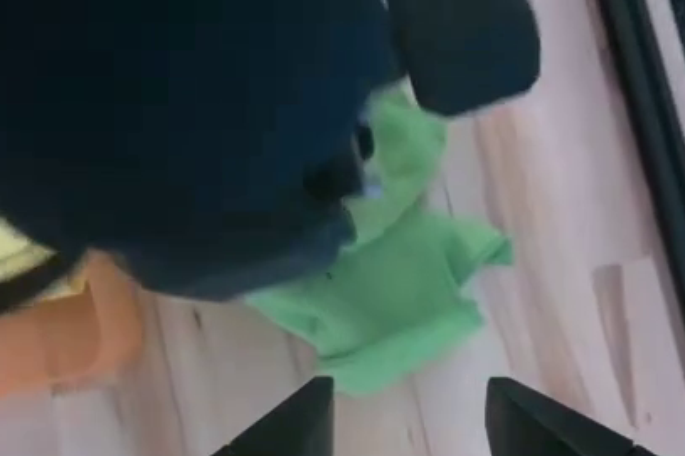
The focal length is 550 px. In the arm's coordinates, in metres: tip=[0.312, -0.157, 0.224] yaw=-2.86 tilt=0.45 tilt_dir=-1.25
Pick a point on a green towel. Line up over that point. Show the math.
Green towel: at (381, 313)
Where the gripper would land: (383, 366)
Gap right in the image ≈ -0.001 m
Gap up in the image ≈ 0.033 m
Image right, in the arm's axes = (cos(yaw), sin(yaw)) = (cos(-2.86), sin(-2.86)) = (-0.961, -0.278)
Image up, in the arm's axes = (-sin(yaw), cos(yaw)) = (0.278, -0.961)
Move = gap right × image right + gap up × image up = -0.001 × (-0.961, -0.278) + 0.033 × (0.278, -0.961) = (0.010, -0.031) m
Goal = tip + move = (0.312, -0.157) + (0.010, -0.031) = (0.322, -0.188) m
Length of the move = √(0.010² + (-0.031)²) = 0.033 m
Lined up to begin with (within 0.02 m)? 0.033 ≥ 0.02, so no
